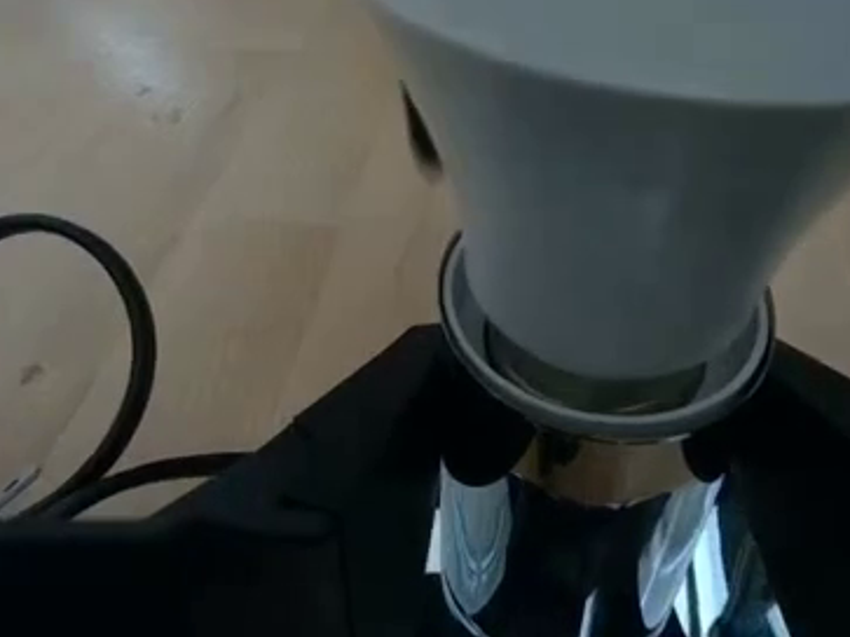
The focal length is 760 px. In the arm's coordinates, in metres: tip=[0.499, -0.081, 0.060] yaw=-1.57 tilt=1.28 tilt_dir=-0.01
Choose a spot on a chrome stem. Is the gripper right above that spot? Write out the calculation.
Chrome stem: pixel (565, 528)
Going straight down, the gripper lands at: (551, 552)
Error right in the picture ≈ -0.002 m
Error up in the picture ≈ -0.022 m, ignoring height (the point only appears above the landing spot because of the viewpoint)
Picture right, in the arm's axes = (cos(yaw), sin(yaw)) = (cos(-1.57), sin(-1.57)) = (0.001, -1.000)
Picture up, in the arm's axes = (-sin(yaw), cos(yaw)) = (1.000, 0.001)
Move = error right * picture right + error up * picture up = -0.002 * (0.001, -1.000) + (-0.022) * (1.000, 0.001) = (-0.022, 0.002) m
Target = tip + move = (0.499, -0.081) + (-0.022, 0.002) = (0.477, -0.079) m
Length of the move = sqrt((-0.022)^2 + 0.002^2) = 0.022 m
Lined up (within 0.02 m)? 0.022 >= 0.02, so no
